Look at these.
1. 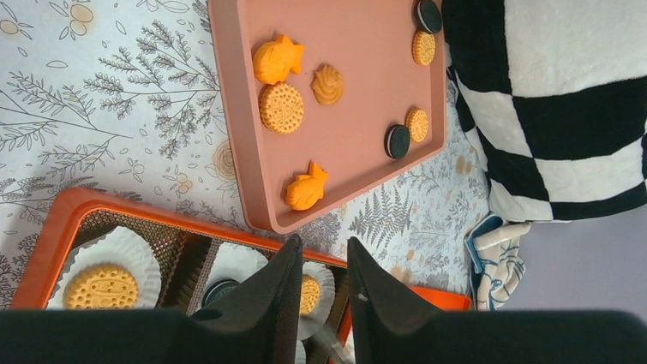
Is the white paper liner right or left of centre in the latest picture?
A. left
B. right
A

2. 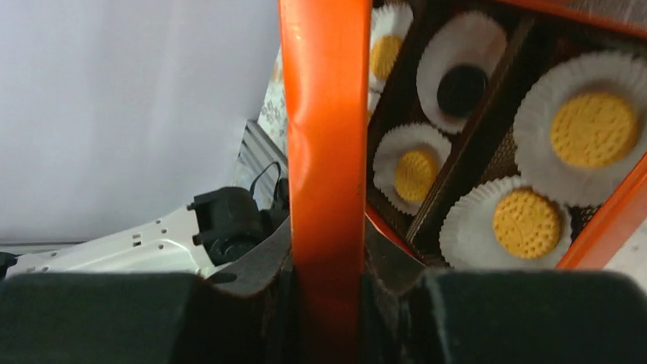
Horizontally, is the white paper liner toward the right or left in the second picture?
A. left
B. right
B

